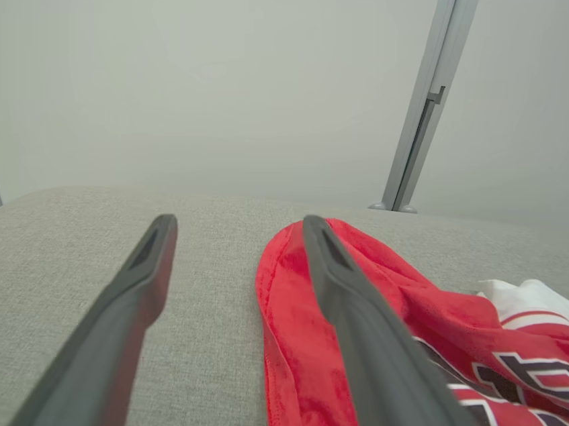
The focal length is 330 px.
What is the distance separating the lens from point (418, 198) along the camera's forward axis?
76.9cm

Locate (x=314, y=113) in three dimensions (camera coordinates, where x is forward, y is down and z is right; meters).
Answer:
(0.669, -0.202, 0.059)

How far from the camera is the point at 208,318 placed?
246 mm

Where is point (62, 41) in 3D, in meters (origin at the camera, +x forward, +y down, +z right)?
(0.592, -0.344, -0.441)

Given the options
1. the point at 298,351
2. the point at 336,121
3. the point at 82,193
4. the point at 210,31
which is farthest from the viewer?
the point at 336,121

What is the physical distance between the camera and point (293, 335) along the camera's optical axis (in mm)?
229

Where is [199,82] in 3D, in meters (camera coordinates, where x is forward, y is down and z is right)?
(0.637, -0.263, -0.169)

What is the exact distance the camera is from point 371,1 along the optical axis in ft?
1.892

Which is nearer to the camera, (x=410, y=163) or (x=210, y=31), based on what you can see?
(x=210, y=31)

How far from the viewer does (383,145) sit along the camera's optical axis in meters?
0.704

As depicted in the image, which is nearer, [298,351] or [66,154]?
[298,351]

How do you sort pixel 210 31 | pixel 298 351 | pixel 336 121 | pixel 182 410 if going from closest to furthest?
pixel 182 410 → pixel 298 351 → pixel 210 31 → pixel 336 121

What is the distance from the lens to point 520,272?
0.349m

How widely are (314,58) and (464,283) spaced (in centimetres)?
47.9

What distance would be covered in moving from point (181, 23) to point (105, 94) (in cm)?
22.0

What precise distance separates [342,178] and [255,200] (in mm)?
337

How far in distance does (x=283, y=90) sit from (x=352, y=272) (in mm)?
620

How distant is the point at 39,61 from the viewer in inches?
23.95

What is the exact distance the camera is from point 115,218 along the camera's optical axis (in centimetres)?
36.1

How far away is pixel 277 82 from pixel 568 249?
0.514m

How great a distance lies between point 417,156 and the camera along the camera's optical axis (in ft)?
2.368

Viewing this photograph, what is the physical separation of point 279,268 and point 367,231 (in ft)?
0.463

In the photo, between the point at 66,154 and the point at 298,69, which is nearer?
the point at 298,69
